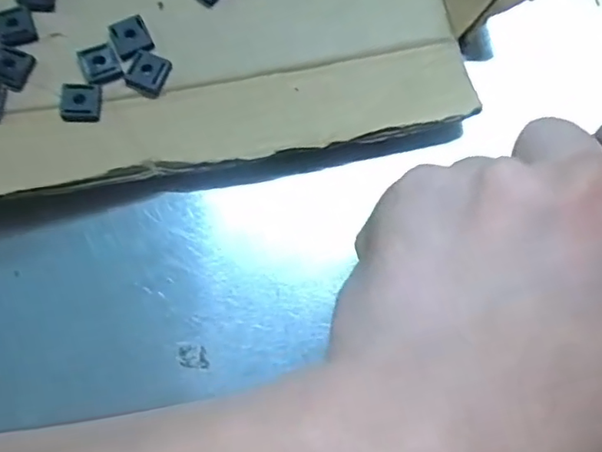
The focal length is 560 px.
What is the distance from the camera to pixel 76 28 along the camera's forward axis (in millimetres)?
209

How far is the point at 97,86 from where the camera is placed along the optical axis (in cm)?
20.5

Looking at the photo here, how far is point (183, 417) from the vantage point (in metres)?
0.220

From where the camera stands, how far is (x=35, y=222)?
0.666ft

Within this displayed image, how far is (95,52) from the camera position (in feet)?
0.677

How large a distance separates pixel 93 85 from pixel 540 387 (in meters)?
0.174

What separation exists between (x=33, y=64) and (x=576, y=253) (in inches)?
7.47

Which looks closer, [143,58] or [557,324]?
[557,324]

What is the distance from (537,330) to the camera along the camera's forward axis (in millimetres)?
122

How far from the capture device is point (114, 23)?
0.208 metres

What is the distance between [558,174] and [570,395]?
0.049 meters

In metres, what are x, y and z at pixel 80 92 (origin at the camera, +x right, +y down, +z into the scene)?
(-0.079, -0.048, 0.201)

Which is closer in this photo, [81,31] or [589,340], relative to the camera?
[589,340]

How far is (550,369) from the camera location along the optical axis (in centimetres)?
12.2

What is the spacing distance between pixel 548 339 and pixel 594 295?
0.014 meters

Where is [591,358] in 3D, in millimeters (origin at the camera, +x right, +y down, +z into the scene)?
(65, 29, 124)

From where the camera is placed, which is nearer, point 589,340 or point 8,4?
point 589,340

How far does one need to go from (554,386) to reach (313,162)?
10.6 centimetres

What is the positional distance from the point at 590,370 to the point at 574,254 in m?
0.026

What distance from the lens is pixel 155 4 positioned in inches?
8.41

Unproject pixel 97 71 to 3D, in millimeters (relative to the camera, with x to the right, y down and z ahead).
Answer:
(-74, -56, 205)
